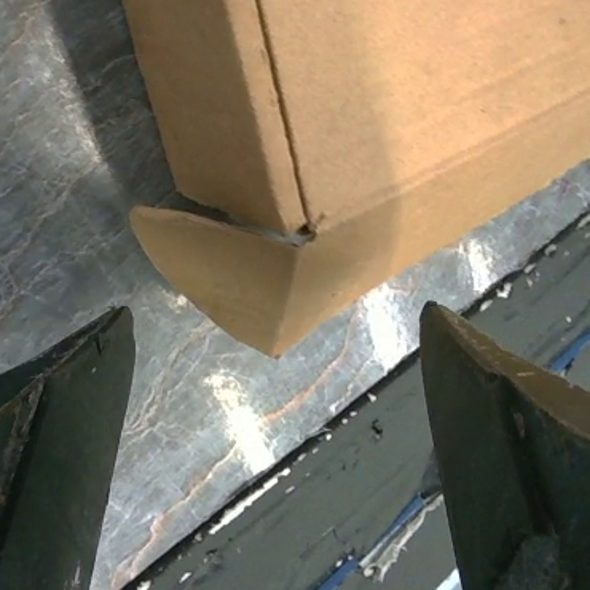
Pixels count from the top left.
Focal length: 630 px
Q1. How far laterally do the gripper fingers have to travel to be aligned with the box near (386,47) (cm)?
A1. That's 2.2 cm to the right.

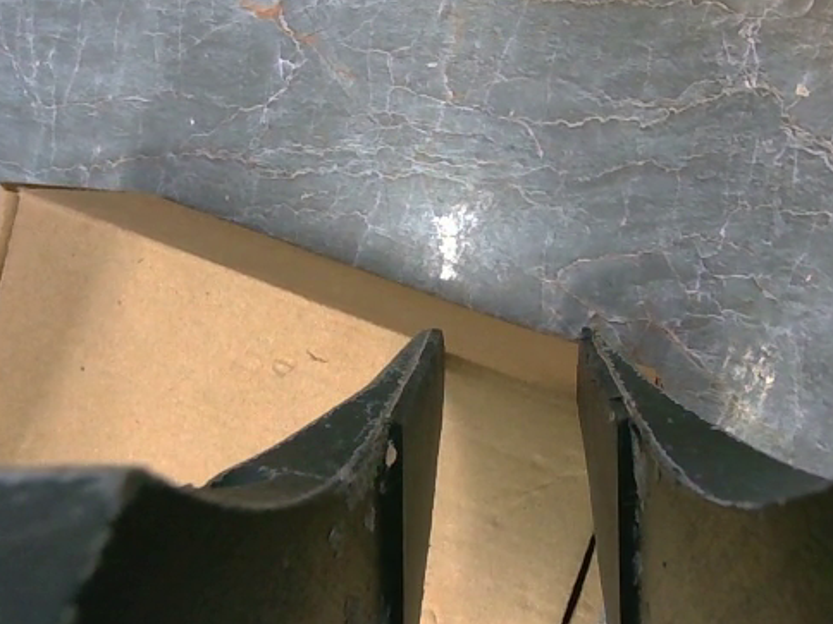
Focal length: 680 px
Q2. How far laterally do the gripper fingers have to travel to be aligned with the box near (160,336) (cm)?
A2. That's 8.9 cm to the left.

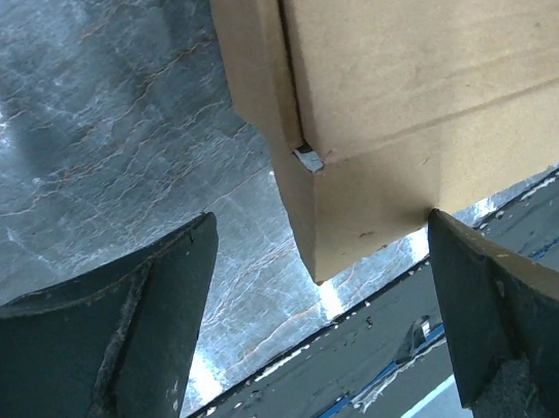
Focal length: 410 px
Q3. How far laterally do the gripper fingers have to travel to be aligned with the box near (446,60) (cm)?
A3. That's 3.6 cm to the right.

